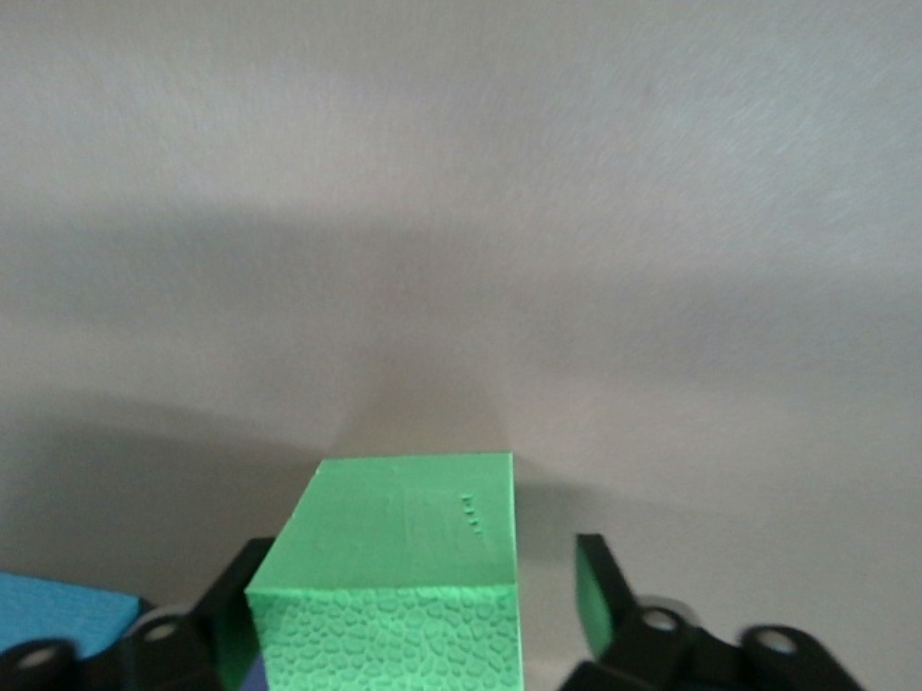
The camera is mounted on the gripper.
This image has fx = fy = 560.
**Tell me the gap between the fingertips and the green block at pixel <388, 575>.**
About 4 centimetres straight-line.

